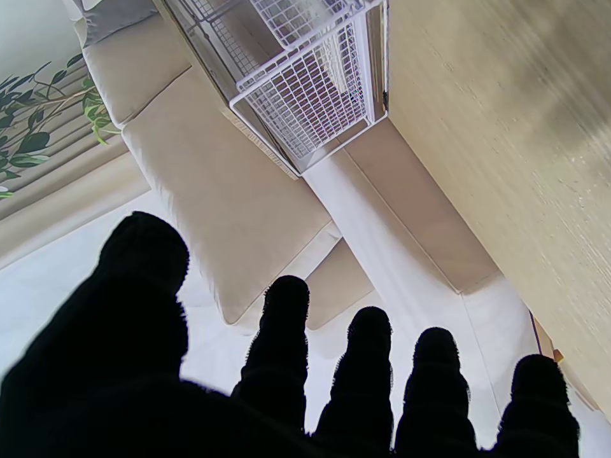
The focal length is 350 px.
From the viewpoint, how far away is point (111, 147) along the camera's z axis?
25.02 inches

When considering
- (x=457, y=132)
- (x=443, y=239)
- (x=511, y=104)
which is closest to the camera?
(x=511, y=104)

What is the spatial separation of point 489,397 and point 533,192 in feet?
1.301

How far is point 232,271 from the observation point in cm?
56.0

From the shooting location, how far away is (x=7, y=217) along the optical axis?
0.626m

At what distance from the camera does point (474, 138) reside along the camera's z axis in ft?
0.886

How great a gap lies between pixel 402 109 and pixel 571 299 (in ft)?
0.775

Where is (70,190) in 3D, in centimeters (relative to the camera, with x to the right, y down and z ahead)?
(-41.4, -6.8, 62.8)

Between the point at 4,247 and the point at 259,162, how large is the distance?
1.554 feet

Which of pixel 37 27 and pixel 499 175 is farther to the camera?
pixel 37 27

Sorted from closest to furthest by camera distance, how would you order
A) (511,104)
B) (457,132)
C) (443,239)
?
(511,104) < (457,132) < (443,239)

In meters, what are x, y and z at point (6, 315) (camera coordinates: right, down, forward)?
(-0.510, 0.148, 0.606)

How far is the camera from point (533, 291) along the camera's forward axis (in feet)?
1.066

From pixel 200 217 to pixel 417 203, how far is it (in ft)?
1.105

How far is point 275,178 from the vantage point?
570 mm

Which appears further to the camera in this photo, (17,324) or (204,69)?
(17,324)

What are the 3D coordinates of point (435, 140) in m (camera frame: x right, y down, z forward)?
(0.128, -0.087, 0.339)

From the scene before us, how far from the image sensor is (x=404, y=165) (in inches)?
19.38

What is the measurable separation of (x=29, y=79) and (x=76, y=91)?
0.310ft

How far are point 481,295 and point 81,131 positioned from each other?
72.9 cm

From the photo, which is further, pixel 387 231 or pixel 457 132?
pixel 387 231

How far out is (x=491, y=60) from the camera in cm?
20.2

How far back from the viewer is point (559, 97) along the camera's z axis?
17.0 centimetres
